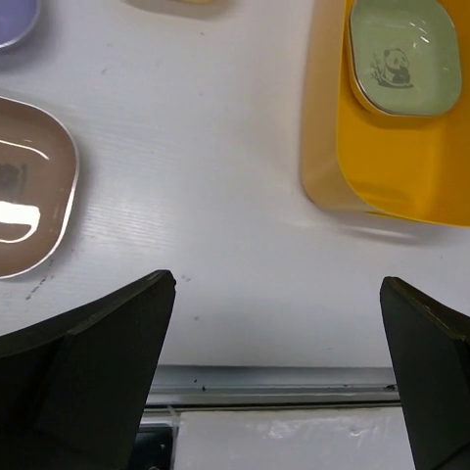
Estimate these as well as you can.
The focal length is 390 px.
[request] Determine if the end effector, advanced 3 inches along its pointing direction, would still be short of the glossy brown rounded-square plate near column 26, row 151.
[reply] yes
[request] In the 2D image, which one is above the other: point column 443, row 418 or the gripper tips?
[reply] the gripper tips
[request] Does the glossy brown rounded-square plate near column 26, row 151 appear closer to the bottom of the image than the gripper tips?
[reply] no
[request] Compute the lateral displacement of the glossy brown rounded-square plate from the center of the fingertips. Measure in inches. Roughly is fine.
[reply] left: 9 inches
